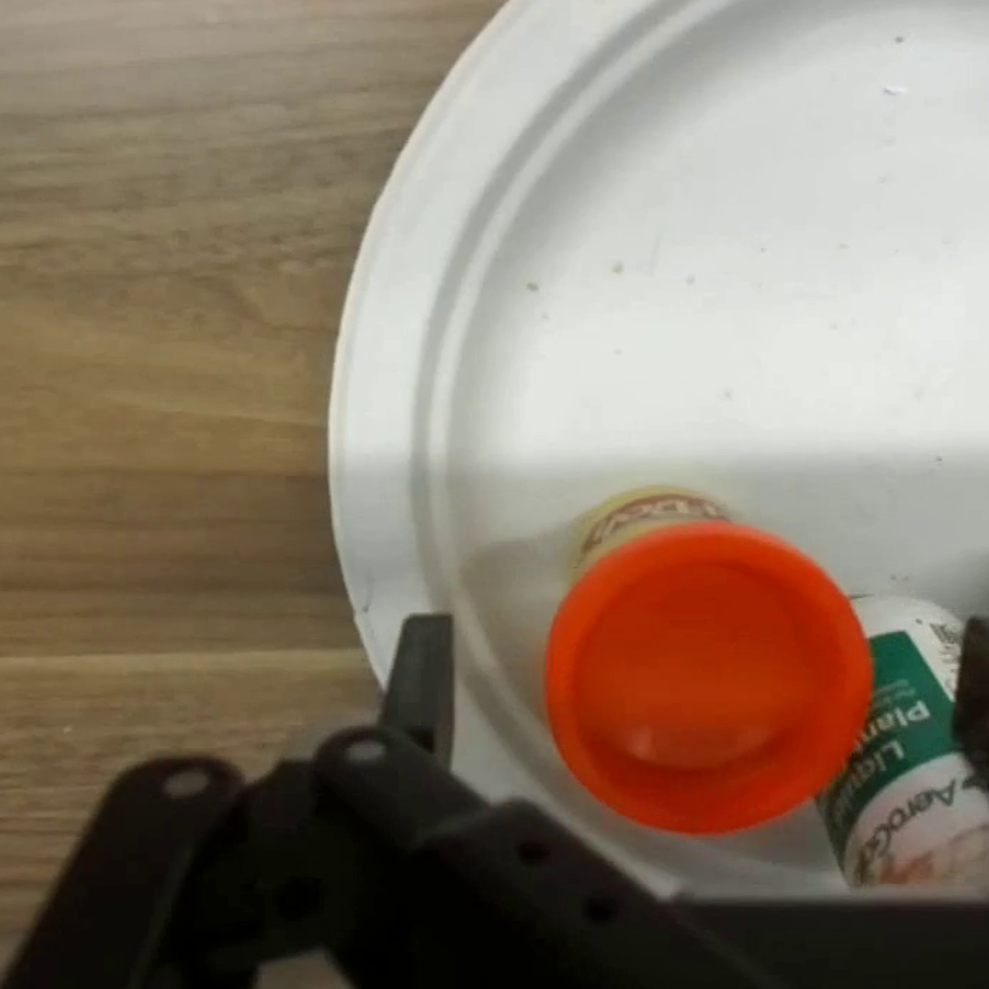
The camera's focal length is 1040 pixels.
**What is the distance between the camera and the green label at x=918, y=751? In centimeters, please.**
15.9

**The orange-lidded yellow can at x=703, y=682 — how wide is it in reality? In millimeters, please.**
51

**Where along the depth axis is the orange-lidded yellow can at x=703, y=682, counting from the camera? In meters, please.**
0.163

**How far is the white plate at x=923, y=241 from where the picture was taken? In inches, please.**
7.6

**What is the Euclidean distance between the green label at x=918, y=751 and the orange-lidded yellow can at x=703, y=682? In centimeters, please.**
3.4

